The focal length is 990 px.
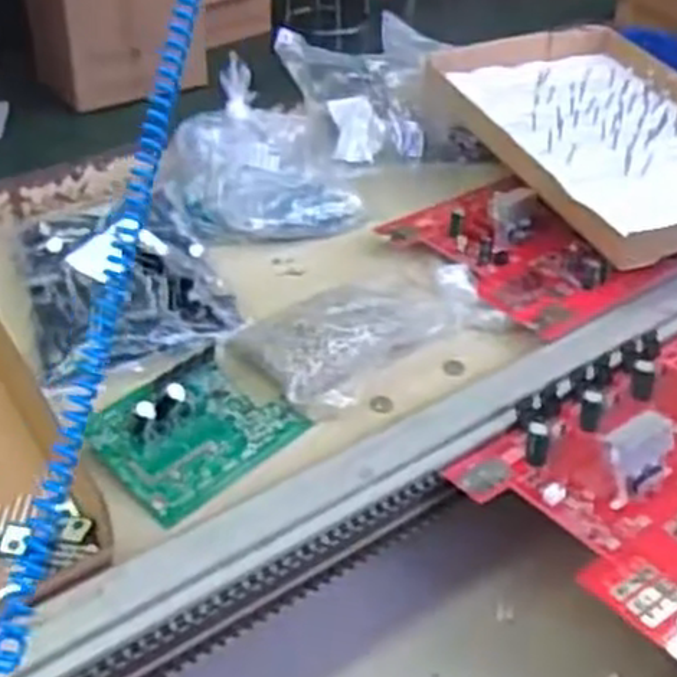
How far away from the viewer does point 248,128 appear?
95.5 centimetres

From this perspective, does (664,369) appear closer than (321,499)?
No

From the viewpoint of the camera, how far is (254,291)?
0.867 metres

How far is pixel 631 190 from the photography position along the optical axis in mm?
844

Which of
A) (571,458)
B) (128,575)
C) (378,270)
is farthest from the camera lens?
(378,270)

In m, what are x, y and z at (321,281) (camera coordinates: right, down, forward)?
(-0.015, -0.051, 0.870)

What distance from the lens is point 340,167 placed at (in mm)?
961

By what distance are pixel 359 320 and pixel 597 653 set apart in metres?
0.279

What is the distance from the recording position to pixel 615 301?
32.14 inches

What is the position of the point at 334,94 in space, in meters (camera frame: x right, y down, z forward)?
(-0.004, -0.264, 1.052)

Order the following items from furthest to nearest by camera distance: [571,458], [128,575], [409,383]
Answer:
1. [409,383]
2. [571,458]
3. [128,575]

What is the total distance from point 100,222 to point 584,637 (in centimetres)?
48.8

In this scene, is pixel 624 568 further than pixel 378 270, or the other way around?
pixel 378 270

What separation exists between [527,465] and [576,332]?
0.487 ft

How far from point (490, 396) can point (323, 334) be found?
0.429 feet

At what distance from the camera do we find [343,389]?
28.78 inches

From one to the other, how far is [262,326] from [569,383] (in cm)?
23.2

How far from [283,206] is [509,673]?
42.9 centimetres

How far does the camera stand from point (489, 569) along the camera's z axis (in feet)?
2.430

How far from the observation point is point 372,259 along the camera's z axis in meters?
0.873

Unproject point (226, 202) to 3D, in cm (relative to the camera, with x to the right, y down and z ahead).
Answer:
(-10.3, -12.5, 90.2)

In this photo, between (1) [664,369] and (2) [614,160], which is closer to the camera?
(1) [664,369]

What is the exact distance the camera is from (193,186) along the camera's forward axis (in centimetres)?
90.9
